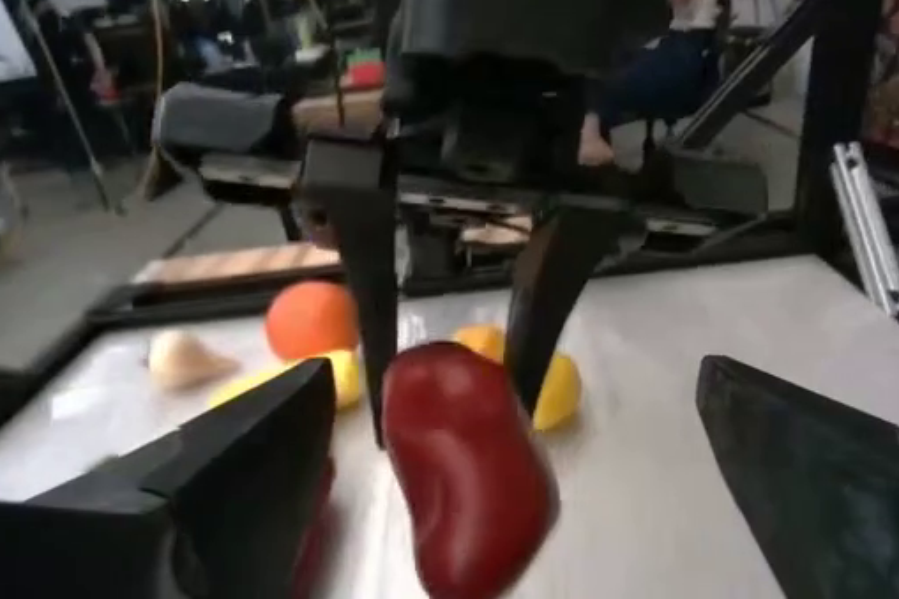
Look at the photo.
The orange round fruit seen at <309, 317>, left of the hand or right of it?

left

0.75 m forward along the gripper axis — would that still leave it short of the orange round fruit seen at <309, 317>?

No

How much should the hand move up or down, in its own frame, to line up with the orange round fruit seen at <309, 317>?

0.118 m down

